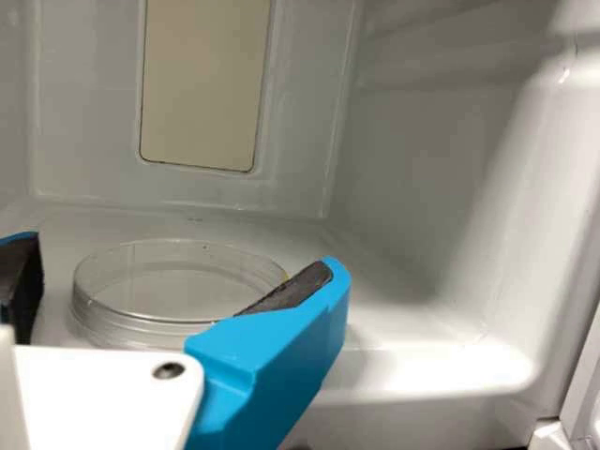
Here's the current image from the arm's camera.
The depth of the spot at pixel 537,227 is 178mm.
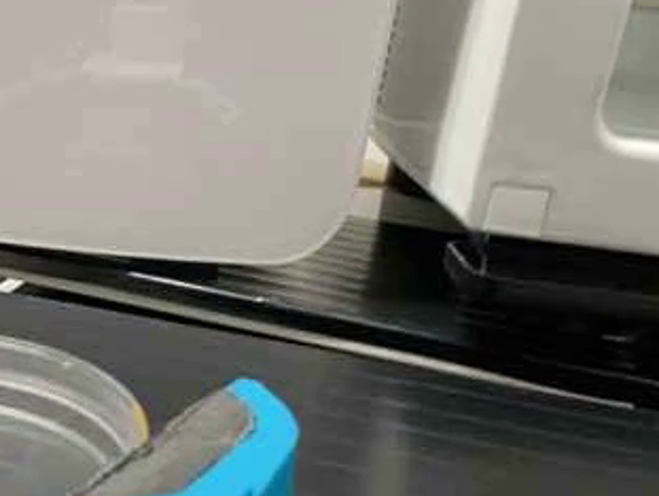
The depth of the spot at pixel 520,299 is 329mm.
